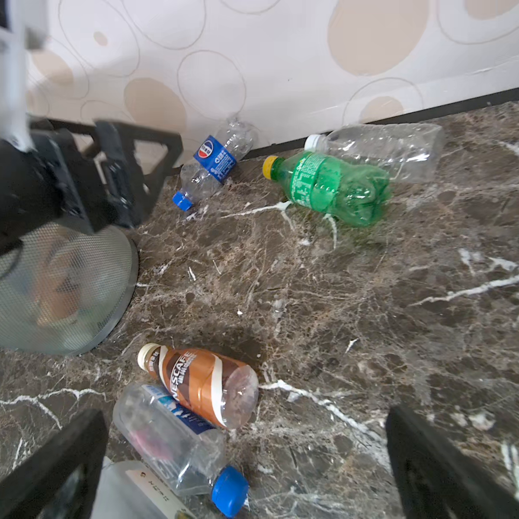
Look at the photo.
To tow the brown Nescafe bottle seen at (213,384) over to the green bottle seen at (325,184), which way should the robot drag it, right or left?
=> Right.
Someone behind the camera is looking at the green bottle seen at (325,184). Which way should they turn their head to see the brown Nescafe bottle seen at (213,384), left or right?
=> Left.
